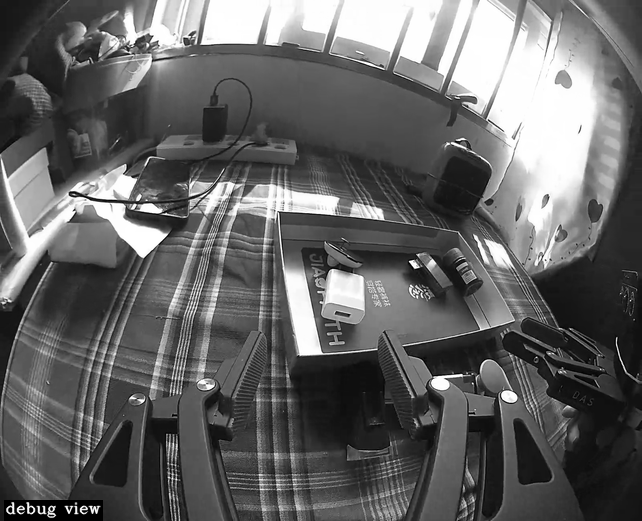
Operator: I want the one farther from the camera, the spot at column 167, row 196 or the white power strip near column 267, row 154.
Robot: the white power strip near column 267, row 154
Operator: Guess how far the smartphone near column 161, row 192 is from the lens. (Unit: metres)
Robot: 0.24 meters
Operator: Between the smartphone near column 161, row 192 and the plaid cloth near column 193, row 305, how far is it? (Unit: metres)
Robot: 0.16 meters
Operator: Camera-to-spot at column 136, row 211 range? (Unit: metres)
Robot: 0.20 meters
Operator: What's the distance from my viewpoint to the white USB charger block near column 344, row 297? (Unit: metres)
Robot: 0.20 meters
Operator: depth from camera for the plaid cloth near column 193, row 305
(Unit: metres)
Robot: 0.18 meters
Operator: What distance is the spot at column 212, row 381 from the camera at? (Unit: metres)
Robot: 0.08 meters
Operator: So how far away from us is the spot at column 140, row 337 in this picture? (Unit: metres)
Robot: 0.15 meters
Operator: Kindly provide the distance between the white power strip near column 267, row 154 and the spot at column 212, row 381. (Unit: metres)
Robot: 0.39 meters
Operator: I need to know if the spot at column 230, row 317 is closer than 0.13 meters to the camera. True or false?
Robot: false
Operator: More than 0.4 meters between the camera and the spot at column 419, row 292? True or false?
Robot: false
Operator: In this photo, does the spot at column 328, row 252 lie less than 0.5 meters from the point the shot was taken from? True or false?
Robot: true
